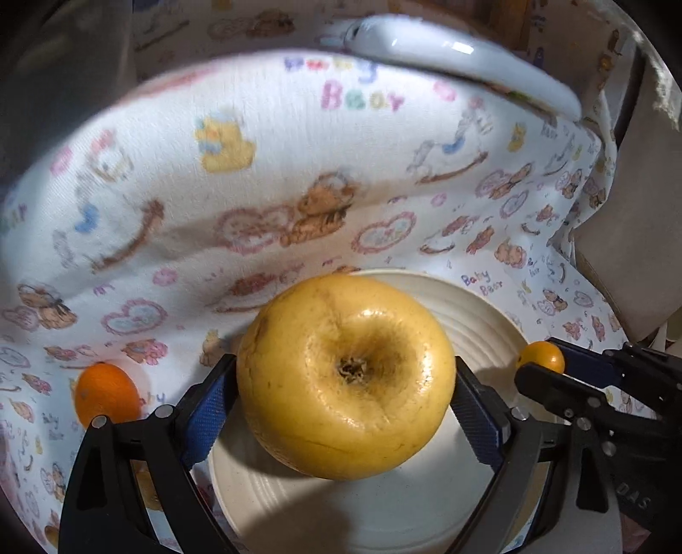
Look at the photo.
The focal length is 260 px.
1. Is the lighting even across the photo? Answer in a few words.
No, with shadows and dark corners.
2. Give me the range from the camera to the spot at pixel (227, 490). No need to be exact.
0.09 meters
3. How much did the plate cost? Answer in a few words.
Can't tell from the photo.
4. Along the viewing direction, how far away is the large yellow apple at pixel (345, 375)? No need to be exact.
0.08 meters
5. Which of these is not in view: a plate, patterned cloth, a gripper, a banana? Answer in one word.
Banana
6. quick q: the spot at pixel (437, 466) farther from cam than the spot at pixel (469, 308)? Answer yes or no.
No
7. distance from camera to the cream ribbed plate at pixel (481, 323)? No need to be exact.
0.16 meters
